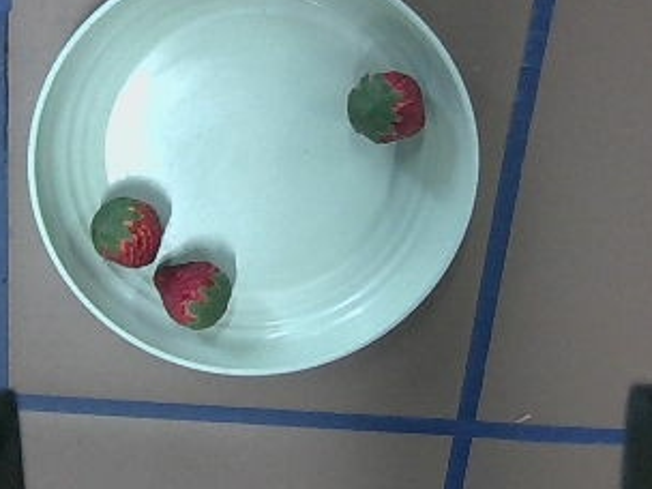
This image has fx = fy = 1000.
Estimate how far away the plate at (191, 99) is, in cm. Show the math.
Real size ≈ 19.8 cm
Opposite edges: (28, 163), (477, 163)
Apparent size = 477 − 28 = 449 px
Distance = focal length × real size / apparent size = 1000 × 19.8 / 449 = 44.1 cm
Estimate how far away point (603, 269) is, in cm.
48.6
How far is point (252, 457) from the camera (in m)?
0.522
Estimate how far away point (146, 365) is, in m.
0.503
